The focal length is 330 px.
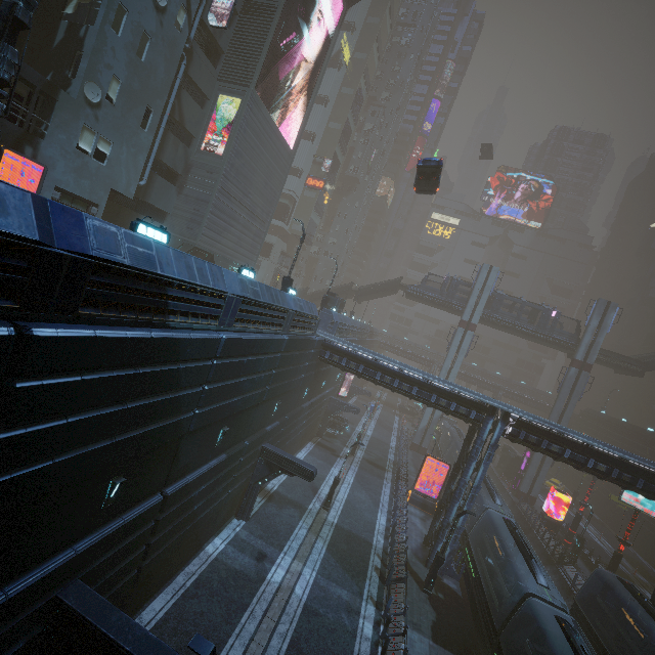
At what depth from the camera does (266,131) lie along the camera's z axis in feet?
89.9

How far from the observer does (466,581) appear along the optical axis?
2180 cm

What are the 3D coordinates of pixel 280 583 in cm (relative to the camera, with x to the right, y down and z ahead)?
(-240, 1321, 1688)

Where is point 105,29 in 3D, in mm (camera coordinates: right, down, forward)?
(-10635, -14319, 15719)

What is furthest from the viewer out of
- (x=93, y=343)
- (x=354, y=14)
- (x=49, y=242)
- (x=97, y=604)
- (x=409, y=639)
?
(x=354, y=14)

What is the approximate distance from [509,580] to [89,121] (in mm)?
32790

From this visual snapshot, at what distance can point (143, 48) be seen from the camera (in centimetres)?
1775

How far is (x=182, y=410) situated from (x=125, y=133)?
668 inches

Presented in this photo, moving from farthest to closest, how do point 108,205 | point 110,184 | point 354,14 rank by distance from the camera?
point 354,14, point 108,205, point 110,184

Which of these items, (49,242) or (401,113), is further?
(401,113)

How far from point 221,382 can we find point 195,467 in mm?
3927

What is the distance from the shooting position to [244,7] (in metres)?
24.3

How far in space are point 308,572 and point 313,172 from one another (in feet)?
179

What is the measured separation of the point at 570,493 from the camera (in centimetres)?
5328

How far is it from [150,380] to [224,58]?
26803mm

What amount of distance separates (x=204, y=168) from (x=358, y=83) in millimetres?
43554

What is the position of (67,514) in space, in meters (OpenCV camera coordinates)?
(-6.30, 4.52, 7.92)

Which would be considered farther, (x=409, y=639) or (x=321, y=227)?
(x=321, y=227)

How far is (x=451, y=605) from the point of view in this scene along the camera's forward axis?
19750 millimetres

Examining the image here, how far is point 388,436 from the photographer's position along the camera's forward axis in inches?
1870

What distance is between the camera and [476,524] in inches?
929

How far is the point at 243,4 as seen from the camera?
24.3m

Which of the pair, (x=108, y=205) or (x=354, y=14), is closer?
(x=108, y=205)
